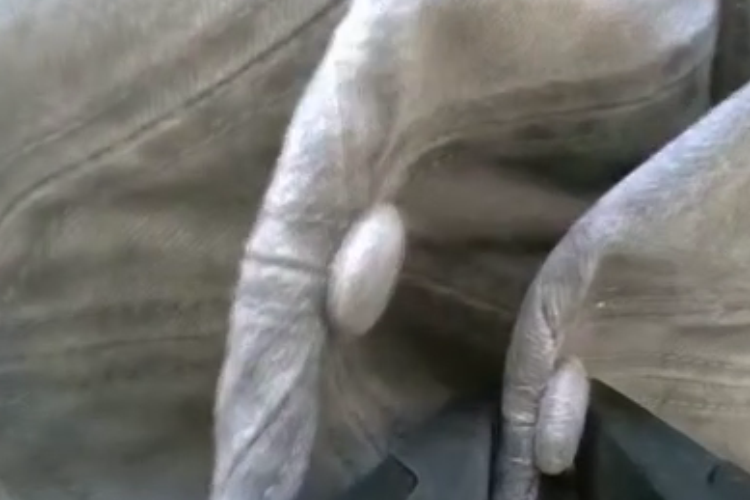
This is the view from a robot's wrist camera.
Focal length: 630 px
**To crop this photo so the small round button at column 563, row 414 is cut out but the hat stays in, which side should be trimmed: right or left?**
Right

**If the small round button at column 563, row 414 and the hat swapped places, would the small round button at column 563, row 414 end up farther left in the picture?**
Yes

